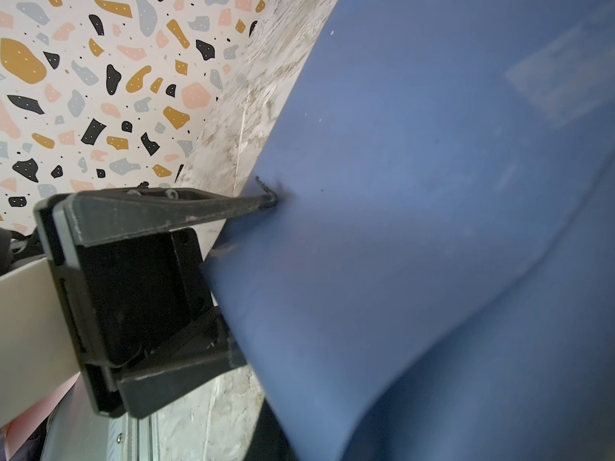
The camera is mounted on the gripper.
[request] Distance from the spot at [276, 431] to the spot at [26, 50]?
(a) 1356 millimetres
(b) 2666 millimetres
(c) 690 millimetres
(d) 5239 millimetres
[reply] c
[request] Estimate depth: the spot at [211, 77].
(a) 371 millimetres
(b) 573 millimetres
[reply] b
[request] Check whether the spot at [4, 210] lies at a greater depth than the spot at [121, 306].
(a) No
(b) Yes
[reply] b
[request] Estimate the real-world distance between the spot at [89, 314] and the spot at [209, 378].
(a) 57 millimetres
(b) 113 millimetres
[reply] a
